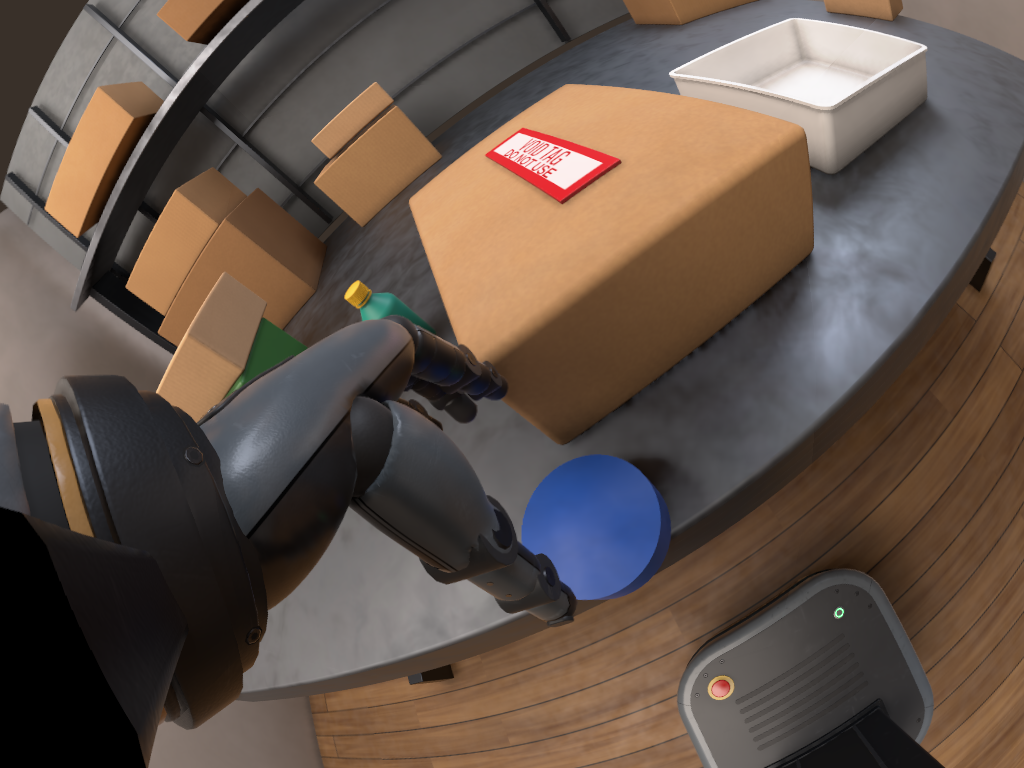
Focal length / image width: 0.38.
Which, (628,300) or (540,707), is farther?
(540,707)

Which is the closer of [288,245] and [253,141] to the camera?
[288,245]

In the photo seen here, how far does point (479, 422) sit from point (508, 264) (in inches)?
7.05

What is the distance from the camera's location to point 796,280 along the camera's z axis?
0.26 meters

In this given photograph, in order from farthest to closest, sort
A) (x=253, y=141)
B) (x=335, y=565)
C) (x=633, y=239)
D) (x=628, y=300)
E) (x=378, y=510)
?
1. (x=253, y=141)
2. (x=335, y=565)
3. (x=628, y=300)
4. (x=633, y=239)
5. (x=378, y=510)

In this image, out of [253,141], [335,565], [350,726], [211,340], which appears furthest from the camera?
[253,141]

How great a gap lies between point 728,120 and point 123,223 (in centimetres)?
194.9

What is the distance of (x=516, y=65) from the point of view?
1238mm

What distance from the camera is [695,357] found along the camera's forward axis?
11.46 inches

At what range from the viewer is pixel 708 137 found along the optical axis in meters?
0.22

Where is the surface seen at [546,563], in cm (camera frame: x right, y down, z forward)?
(1.2, 6.4, 12.7)

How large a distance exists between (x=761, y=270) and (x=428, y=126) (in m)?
1.56

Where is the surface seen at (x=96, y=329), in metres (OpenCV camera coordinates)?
(-2.183, -0.286, 1.165)

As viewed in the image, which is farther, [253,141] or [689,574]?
[253,141]

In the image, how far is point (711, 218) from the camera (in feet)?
0.67

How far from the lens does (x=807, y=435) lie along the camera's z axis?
213 mm

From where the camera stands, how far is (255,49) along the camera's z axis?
33.16 inches

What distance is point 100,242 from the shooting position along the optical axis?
779 mm

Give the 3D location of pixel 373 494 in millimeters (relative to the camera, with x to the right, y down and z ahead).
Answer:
(-31, 25, 81)

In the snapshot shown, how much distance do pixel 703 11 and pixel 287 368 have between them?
144.2cm

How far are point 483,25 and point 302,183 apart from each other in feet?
3.26

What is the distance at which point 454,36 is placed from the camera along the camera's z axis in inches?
42.73

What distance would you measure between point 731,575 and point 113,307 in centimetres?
241.4
